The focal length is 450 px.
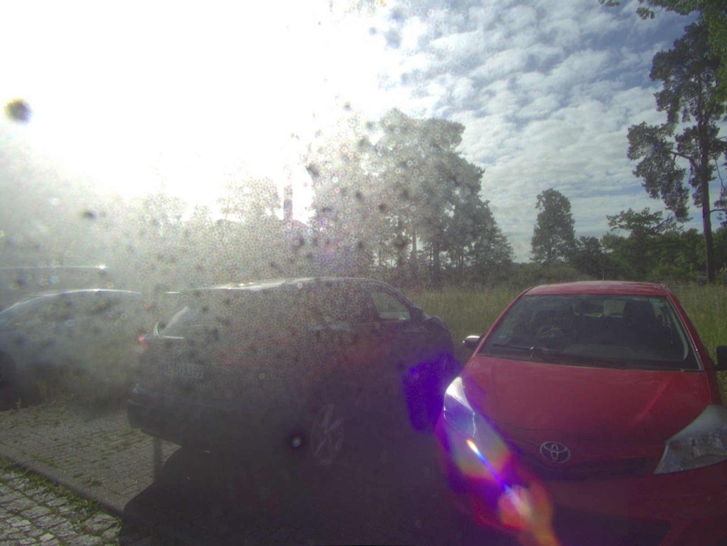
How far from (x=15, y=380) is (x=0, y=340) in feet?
2.68

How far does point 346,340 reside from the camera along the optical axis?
12.6 ft

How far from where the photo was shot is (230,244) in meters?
71.2

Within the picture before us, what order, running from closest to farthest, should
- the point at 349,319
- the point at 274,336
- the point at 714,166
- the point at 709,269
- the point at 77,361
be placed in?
the point at 274,336 < the point at 349,319 < the point at 77,361 < the point at 709,269 < the point at 714,166

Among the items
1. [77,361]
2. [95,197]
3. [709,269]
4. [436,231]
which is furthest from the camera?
[95,197]

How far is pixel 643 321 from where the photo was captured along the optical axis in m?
3.88

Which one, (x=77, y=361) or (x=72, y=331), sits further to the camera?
(x=72, y=331)

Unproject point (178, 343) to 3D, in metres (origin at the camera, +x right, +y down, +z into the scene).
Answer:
(-1.41, 0.52, 3.39)

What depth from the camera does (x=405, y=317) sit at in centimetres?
506

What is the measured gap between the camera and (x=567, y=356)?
4.30 meters

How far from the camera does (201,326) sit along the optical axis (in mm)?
3352

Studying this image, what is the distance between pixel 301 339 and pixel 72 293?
6.76m

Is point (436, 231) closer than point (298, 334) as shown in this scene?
No

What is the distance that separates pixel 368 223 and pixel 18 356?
60.5 meters

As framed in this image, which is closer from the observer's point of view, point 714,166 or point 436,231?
point 714,166

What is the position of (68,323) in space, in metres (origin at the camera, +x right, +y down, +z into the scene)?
(-5.22, 0.86, 7.86)

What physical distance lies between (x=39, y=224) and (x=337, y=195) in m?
28.7

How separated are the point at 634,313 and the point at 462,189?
48.6m

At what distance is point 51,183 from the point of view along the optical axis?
31.9 meters

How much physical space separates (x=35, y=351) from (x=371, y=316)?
6.32 meters

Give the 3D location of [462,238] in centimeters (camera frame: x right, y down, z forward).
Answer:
(1035, -348, 4697)

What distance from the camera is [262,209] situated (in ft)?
214

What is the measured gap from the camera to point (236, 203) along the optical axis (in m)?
68.0
